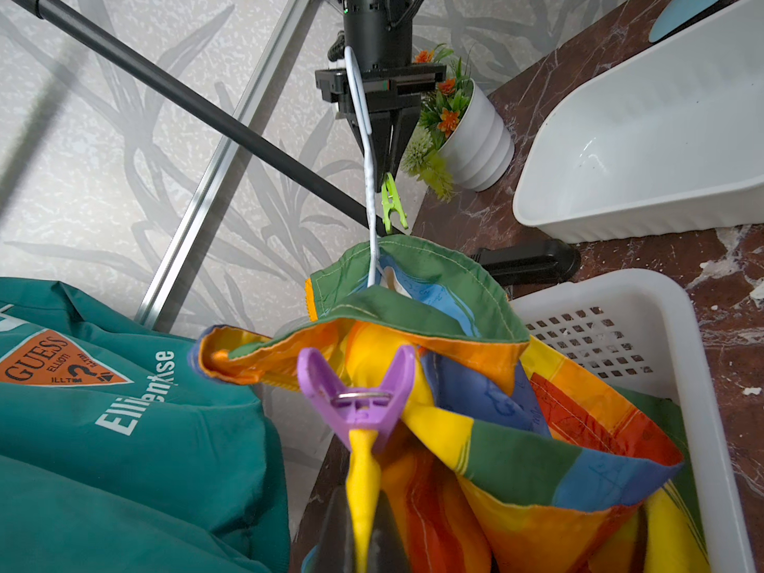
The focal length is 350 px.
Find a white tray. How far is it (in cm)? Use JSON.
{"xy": [719, 133], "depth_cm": 30.9}
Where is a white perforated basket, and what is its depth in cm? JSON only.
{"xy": [618, 321], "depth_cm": 24.6}
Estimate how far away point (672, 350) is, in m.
0.189
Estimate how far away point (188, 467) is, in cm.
27.9
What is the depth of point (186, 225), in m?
0.583
